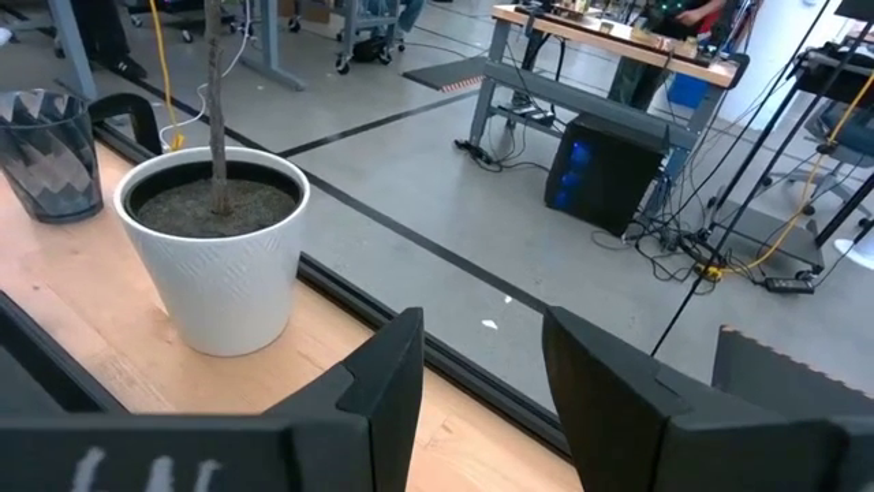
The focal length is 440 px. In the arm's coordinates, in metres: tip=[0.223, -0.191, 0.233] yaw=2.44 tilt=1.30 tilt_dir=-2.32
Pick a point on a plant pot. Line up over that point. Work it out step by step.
Plant pot: pixel (212, 246)
Where the gripper would land: below the image
Error right in the image: about -0.139 m
Error up in the image: about 0.147 m
Image right, in the arm's axes = (cos(yaw), sin(yaw)) = (cos(2.44), sin(2.44)) = (-0.764, 0.645)
Image up, in the arm's axes = (-sin(yaw), cos(yaw)) = (-0.645, -0.764)
Move = error right * image right + error up * image up = -0.139 * (-0.764, 0.645) + 0.147 * (-0.645, -0.764) = (0.011, -0.202) m
New position = tip + move = (0.223, -0.191) + (0.011, -0.202) = (0.234, -0.393) m
Distance to move = sqrt(0.011^2 + (-0.202)^2) = 0.202 m
Lined up to begin with (within 0.02 m)? 0.202 >= 0.02, so no
